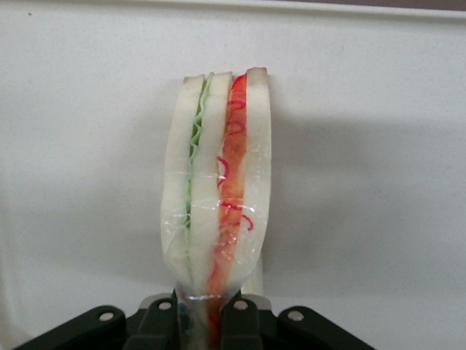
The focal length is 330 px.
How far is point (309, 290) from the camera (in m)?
0.239
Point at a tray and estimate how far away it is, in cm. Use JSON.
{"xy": [387, 136], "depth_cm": 20.3}
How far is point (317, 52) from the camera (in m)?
0.190
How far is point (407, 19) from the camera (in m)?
0.183
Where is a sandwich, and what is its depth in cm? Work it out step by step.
Location: (216, 177)
Edge pixels: (160, 217), (267, 222)
Span in the image = √((267 - 160)² + (222 - 217)²) = 107 px
Real span ≈ 4.2 cm
Distance from the camera = focal length × real span / span in the image = 330 × 4.2 / 107 = 13.0 cm
